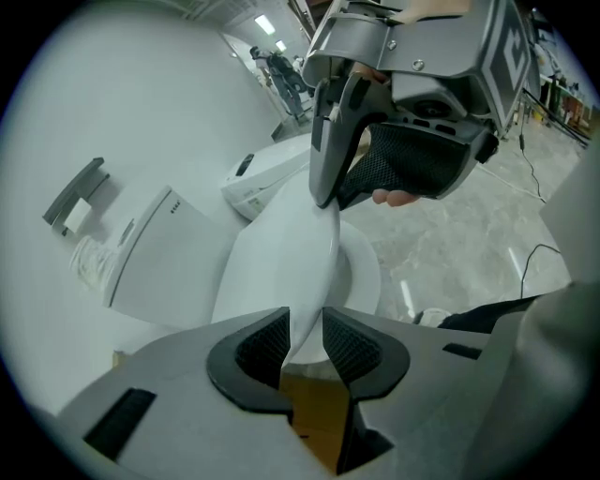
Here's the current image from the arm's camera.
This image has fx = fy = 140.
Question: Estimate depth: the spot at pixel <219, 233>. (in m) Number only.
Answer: 0.445

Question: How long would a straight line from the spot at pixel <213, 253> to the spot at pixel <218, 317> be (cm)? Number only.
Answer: 19.7

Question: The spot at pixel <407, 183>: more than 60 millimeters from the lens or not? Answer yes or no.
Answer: yes

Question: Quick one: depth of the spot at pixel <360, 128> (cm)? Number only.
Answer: 7.0

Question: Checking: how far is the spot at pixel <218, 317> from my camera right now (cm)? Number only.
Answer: 29.9

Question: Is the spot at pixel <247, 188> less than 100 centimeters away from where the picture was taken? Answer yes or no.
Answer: yes

